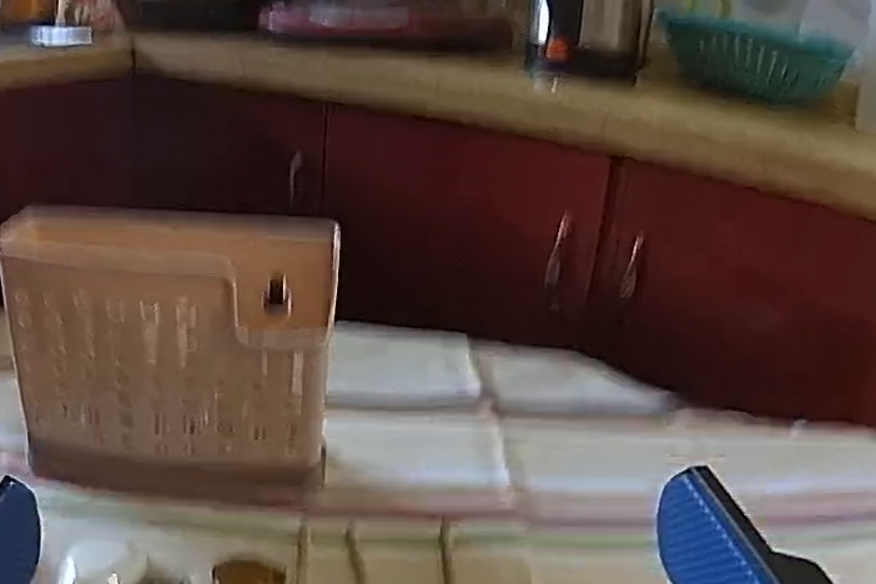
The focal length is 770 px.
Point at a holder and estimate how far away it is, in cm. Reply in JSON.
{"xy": [166, 366], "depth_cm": 39.4}
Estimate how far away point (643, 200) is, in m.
0.709
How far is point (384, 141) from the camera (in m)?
0.863
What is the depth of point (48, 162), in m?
0.995
